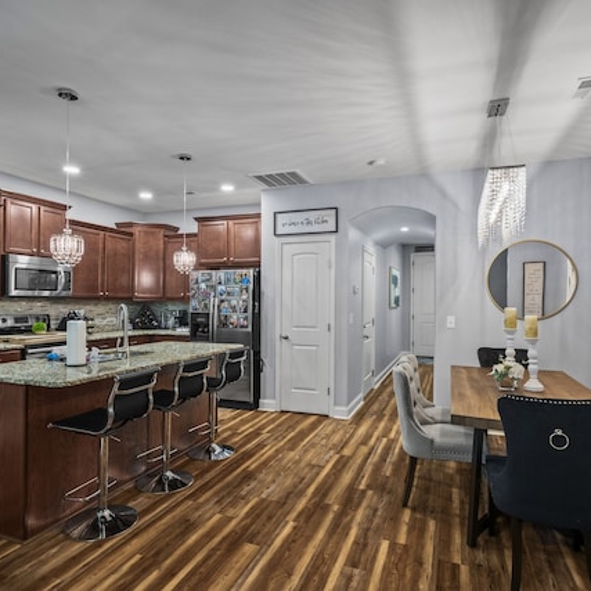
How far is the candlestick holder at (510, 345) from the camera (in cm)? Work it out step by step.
Endpoints: (510, 327), (510, 361)
Real size ≈ 25.4 cm
Apparent size = 361 - 327 = 34 px
Focal length ≈ 430 px
Depth = focal length · real size / apparent size = 430 · 25.4 / 34 = 321.2 cm
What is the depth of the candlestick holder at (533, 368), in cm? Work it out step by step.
Endpoints: (534, 339), (533, 392)
Real size ≈ 35.5 cm
Apparent size = √((534 - 533)² + (392 - 339)²) = 53 px
Depth = focal length · real size / apparent size = 430 · 35.5 / 53 = 288.0 cm
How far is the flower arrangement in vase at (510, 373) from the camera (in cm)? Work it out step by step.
Endpoints: (489, 373), (525, 373)
Real size ≈ 24.1 cm
Apparent size = 525 - 489 = 36 px
Depth = focal length · real size / apparent size = 430 · 24.1 / 36 = 287.9 cm
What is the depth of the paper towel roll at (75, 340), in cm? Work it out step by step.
Endpoints: (76, 319), (76, 366)
Real size ≈ 29.6 cm
Apparent size = 366 - 319 = 47 px
Depth = focal length · real size / apparent size = 430 · 29.6 / 47 = 270.8 cm
